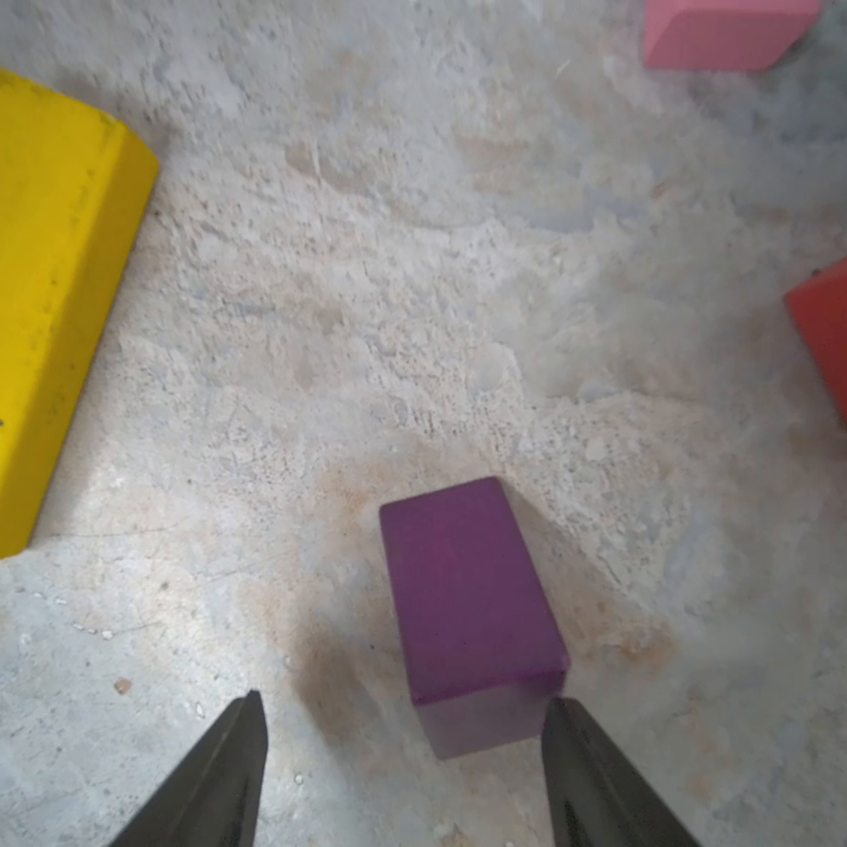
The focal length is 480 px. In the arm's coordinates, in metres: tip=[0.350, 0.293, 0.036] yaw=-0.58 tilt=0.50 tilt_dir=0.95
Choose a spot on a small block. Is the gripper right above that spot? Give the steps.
Small block: at (486, 657)
Spot straight below the gripper: (406, 674)
Gap right in the image ≈ 0.014 m
Gap up in the image ≈ 0.015 m
Image right, in the arm's axes = (cos(yaw), sin(yaw)) = (cos(-0.58), sin(-0.58)) = (0.836, -0.548)
Image up, in the arm's axes = (-sin(yaw), cos(yaw)) = (0.548, 0.836)
Move = gap right × image right + gap up × image up = 0.014 × (0.836, -0.548) + 0.015 × (0.548, 0.836) = (0.020, 0.005) m
Target = tip + move = (0.350, 0.293) + (0.020, 0.005) = (0.370, 0.298) m
Length of the move = √(0.020² + 0.005²) = 0.021 m
Lined up (within 0.02 m)? 0.021 ≥ 0.02, so no
